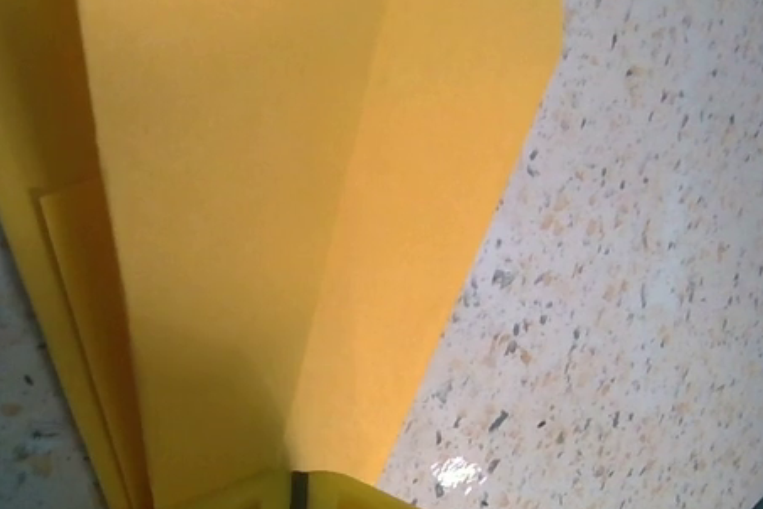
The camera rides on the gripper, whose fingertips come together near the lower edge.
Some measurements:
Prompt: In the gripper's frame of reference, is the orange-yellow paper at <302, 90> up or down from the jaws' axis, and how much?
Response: up: 55 millimetres

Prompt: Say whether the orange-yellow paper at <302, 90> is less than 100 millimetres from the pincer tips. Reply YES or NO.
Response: YES

